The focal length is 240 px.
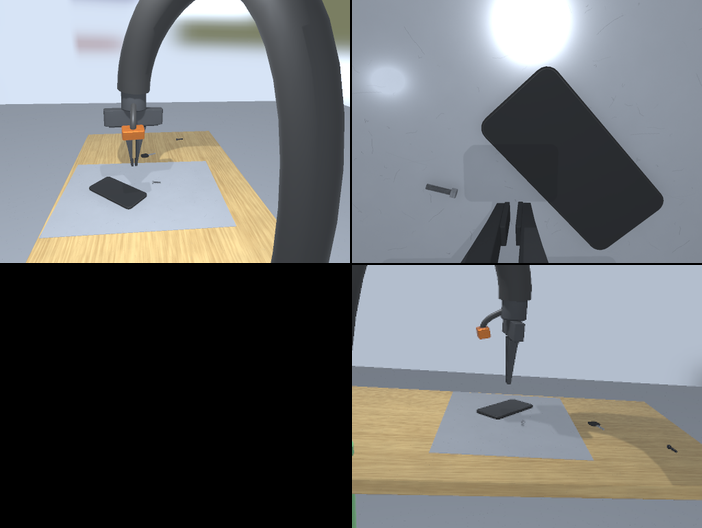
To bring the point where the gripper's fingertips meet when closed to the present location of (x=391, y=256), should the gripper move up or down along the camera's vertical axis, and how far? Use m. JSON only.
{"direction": "down", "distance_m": 0.077}

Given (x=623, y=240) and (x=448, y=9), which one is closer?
(x=448, y=9)

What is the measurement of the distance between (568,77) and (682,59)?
0.291 feet

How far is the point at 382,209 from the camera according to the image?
212mm

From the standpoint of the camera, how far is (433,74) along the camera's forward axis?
186 mm

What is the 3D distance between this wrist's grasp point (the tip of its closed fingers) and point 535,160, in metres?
0.08

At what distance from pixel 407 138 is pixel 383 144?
21mm

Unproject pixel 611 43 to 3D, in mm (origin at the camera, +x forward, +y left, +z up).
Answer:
(183, -64, 67)

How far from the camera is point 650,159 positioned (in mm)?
204

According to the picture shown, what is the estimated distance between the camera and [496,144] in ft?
0.63

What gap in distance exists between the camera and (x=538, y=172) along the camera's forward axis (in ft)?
0.65

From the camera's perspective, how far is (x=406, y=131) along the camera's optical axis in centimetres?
19.6

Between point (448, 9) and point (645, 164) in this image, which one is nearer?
point (448, 9)

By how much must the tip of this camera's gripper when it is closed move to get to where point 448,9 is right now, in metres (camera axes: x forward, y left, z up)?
(0.056, 0.051, 0.129)

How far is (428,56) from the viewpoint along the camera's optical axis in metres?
0.18

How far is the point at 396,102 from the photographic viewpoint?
191mm

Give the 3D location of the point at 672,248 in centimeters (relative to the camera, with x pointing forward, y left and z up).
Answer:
(22.4, -13.6, -10.9)

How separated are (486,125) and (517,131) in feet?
0.08

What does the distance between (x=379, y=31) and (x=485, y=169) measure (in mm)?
133

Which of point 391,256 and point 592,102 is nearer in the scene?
point 592,102

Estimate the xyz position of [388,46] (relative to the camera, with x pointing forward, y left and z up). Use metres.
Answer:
(0.182, 0.105, 0.064)

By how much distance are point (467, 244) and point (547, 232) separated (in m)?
0.07

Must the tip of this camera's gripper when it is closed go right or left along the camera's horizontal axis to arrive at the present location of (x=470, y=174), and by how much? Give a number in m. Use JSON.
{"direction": "left", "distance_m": 0.043}

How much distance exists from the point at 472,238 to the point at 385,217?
0.08 meters

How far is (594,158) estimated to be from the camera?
0.20 meters
